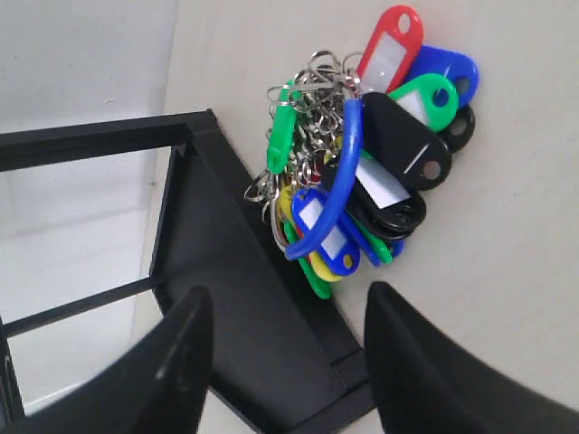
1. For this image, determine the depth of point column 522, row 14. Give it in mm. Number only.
141
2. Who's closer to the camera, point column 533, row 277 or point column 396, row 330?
point column 396, row 330
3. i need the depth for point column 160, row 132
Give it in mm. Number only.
304
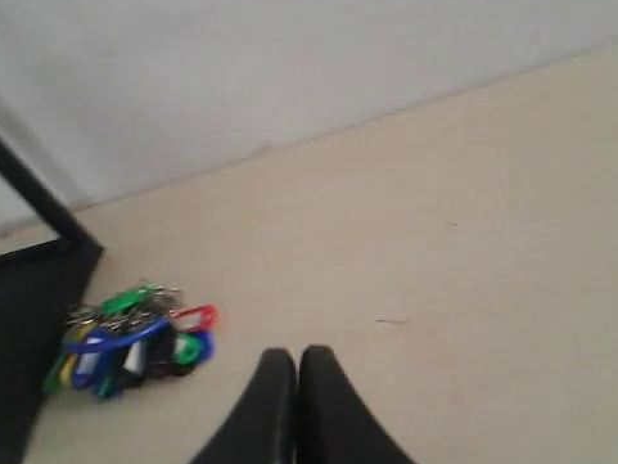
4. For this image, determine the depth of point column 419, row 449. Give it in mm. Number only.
352
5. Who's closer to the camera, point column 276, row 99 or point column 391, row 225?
point column 391, row 225
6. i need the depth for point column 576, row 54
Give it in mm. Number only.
542
